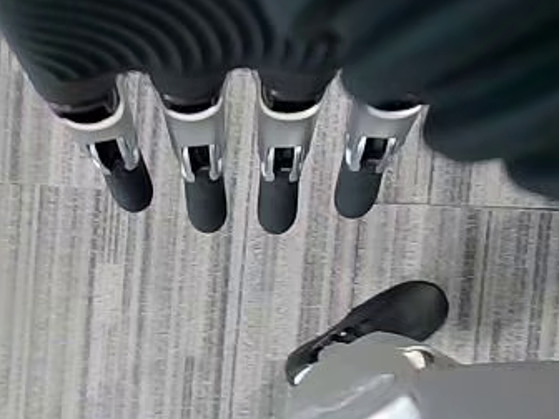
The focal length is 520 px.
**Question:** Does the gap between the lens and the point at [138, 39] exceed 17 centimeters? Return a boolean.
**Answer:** False

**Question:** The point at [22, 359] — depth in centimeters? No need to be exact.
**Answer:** About 60 centimeters from the camera.

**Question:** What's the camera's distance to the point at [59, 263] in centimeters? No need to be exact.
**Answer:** About 61 centimeters.

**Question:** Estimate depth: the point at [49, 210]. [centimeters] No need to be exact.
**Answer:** It's roughly 62 centimeters from the lens.

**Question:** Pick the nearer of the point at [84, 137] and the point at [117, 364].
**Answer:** That's the point at [84, 137].

